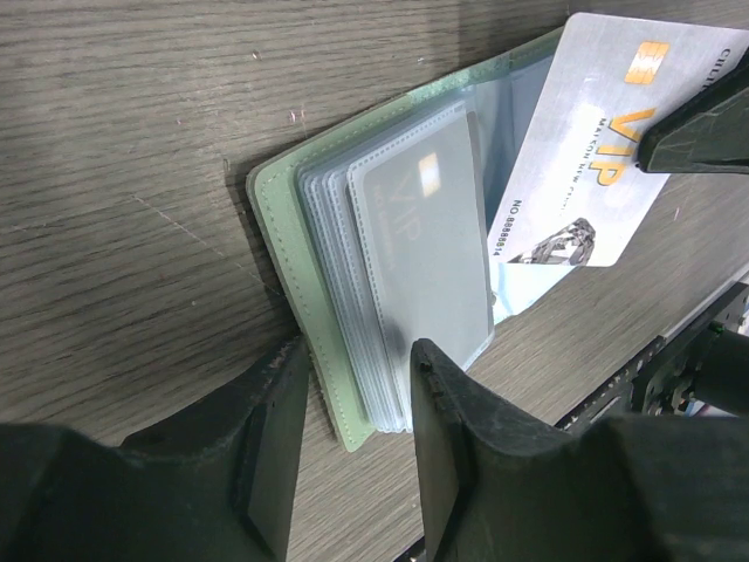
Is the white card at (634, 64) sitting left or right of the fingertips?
right
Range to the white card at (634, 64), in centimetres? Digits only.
13.6
